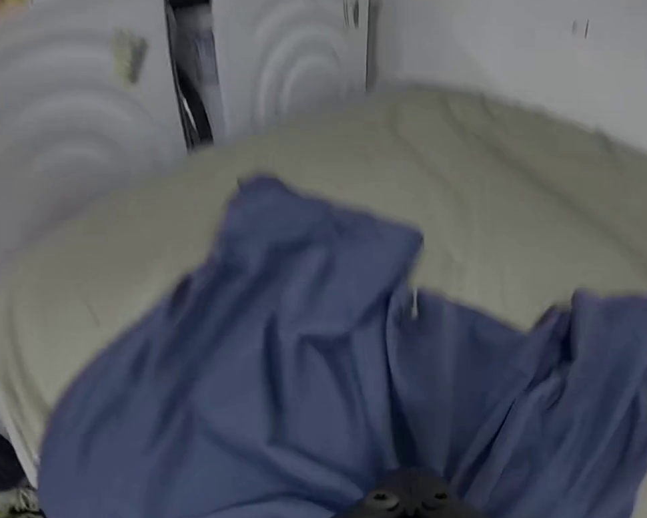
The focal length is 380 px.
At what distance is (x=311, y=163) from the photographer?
512 mm

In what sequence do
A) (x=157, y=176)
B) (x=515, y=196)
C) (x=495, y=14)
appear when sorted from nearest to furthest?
(x=515, y=196) < (x=157, y=176) < (x=495, y=14)

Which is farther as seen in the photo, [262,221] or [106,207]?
[106,207]

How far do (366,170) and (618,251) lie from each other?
1.067ft

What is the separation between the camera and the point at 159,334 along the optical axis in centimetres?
27.2

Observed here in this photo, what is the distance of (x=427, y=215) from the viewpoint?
1.296 ft

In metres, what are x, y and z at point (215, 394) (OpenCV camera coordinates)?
(-0.071, 0.083, 0.228)

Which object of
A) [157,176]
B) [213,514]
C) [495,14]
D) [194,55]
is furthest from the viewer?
[495,14]

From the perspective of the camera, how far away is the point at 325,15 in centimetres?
86.4

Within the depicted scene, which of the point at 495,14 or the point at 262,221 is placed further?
the point at 495,14

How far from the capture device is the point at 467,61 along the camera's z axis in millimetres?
978

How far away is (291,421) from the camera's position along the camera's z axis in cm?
21.3

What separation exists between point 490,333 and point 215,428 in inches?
7.79

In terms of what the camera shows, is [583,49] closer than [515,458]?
No

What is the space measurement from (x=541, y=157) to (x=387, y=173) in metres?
0.279

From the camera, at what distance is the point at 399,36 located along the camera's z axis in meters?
1.069

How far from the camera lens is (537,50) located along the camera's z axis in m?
0.828

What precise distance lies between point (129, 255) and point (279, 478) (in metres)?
0.283

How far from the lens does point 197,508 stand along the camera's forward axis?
0.176 m

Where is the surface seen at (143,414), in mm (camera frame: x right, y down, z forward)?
(-124, 96, 223)

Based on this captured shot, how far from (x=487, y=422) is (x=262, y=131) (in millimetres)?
567

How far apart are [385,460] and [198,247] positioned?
0.268 metres

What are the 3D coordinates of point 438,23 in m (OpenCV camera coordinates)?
(0.300, -0.717, 0.970)
